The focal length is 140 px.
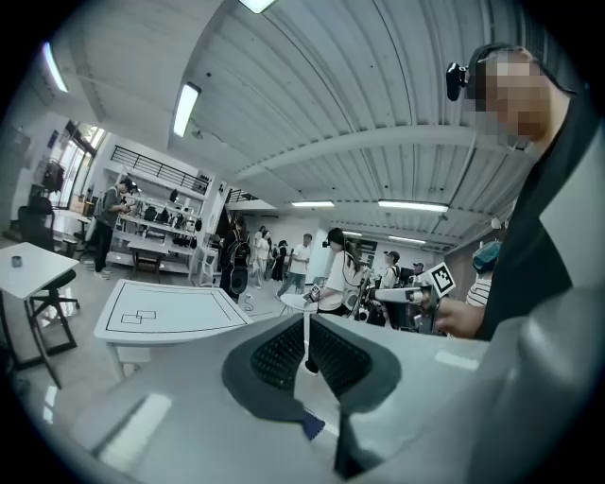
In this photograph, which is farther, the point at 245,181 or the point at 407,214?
the point at 245,181

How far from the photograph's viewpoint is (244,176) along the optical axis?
3169 mm

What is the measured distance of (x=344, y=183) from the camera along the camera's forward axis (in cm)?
282.0

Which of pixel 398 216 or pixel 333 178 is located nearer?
pixel 333 178

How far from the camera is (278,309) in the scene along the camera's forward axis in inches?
105.42

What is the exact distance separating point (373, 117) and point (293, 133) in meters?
1.113

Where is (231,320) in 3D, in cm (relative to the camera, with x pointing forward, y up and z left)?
(71.0, -44.7, 41.8)

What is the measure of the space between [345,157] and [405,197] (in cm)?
155.1

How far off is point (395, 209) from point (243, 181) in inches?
162.68

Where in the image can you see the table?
[162, 312]

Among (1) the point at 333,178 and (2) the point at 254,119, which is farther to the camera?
(1) the point at 333,178

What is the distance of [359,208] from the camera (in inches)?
144.30

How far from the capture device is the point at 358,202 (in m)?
3.342

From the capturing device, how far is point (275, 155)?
240.4cm

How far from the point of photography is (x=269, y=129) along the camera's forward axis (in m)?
1.755

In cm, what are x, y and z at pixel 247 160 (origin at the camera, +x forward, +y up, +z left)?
(271.6, 180.6, 122.5)

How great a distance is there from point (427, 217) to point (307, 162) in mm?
3124

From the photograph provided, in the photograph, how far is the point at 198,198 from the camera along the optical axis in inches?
114.43
